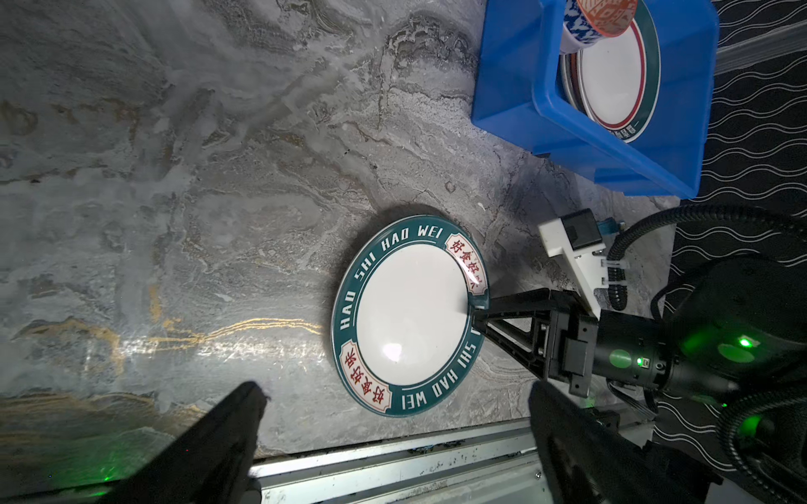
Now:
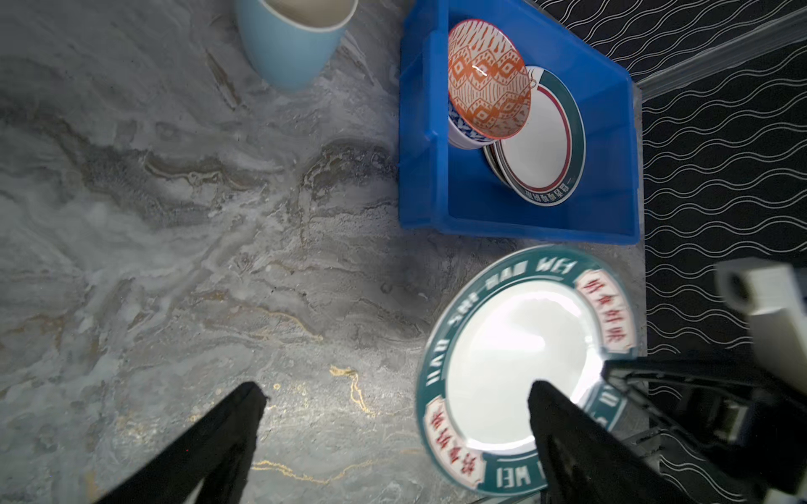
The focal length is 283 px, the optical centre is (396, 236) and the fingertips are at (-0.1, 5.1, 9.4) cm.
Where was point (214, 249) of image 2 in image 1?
[295, 87]
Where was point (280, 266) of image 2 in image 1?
[356, 128]
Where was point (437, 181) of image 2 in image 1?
[549, 48]
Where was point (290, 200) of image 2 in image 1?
[373, 60]
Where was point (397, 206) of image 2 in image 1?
[471, 103]
